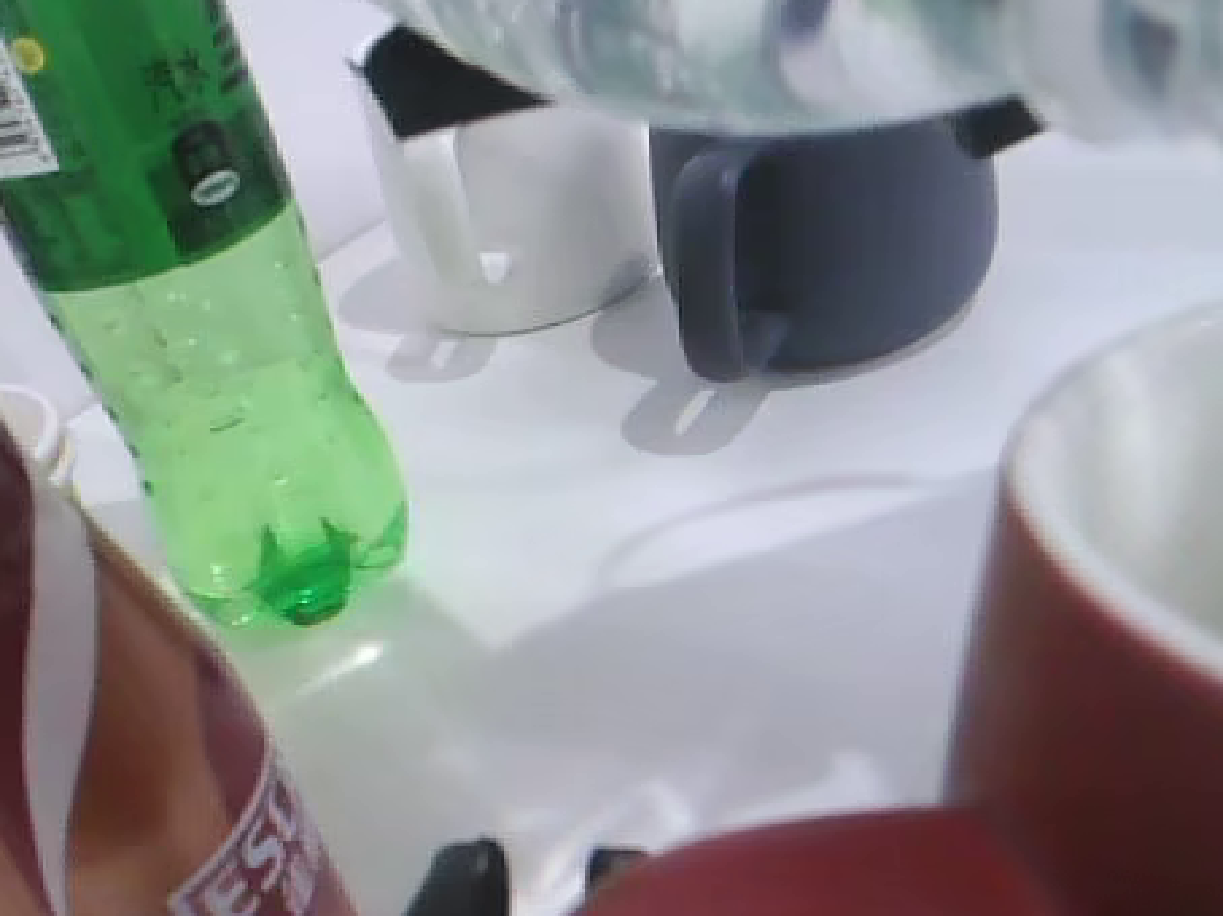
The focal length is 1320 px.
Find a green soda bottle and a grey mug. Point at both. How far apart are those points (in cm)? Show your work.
Green soda bottle: pixel (160, 284), depth ≈ 26.4 cm
Grey mug: pixel (822, 227), depth ≈ 31.9 cm
Offset in the image plane ≈ 14.7 cm
Depth offset = 31.9 − 26.4 = 5.5 cm
Distance = √(offset in the image plane² + depth offset²) = √(14.7² + 5.5²) = 15.7 cm
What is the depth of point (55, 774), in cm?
14.3
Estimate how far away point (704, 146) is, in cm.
31.2
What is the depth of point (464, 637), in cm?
29.4
